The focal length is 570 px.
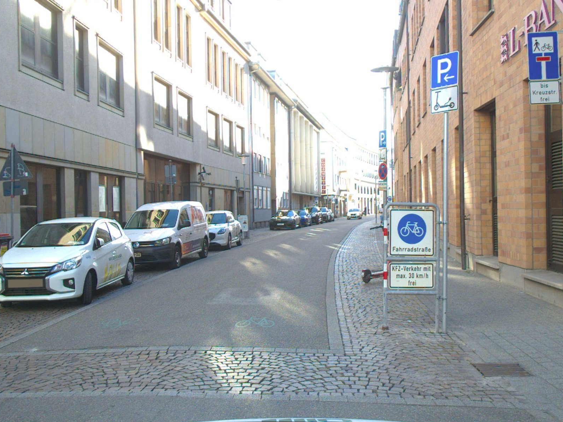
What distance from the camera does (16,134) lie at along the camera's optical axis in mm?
13926

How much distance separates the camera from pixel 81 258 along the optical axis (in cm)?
978

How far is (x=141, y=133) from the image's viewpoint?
22.9 m

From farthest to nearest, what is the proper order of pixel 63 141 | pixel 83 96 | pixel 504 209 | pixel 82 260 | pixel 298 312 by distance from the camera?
pixel 83 96, pixel 63 141, pixel 504 209, pixel 82 260, pixel 298 312

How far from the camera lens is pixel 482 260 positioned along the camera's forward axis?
41.0 feet

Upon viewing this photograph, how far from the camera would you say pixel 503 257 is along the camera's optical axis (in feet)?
36.9

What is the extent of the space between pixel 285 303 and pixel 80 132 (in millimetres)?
10972

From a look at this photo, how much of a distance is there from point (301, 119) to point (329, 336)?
6003 centimetres

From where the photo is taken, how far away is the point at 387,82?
45.9 ft

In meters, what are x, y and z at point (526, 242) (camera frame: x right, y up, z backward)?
(4.30, -0.53, -10.00)

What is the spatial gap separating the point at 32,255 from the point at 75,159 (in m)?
8.04

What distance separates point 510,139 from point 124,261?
8.05 meters

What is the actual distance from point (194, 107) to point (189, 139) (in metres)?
1.87

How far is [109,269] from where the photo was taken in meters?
11.0

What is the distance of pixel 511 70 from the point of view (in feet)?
34.8

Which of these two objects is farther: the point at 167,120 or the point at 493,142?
the point at 167,120

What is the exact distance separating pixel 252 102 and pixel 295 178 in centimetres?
2001

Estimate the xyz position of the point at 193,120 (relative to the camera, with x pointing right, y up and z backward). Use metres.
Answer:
(-4.61, 4.52, -29.53)

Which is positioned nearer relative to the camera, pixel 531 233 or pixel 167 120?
pixel 531 233

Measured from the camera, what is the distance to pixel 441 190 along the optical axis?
19593 mm

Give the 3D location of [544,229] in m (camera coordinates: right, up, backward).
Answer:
(4.58, -0.31, -9.91)

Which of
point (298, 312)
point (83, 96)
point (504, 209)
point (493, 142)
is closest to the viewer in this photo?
point (298, 312)

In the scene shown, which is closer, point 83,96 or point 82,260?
point 82,260
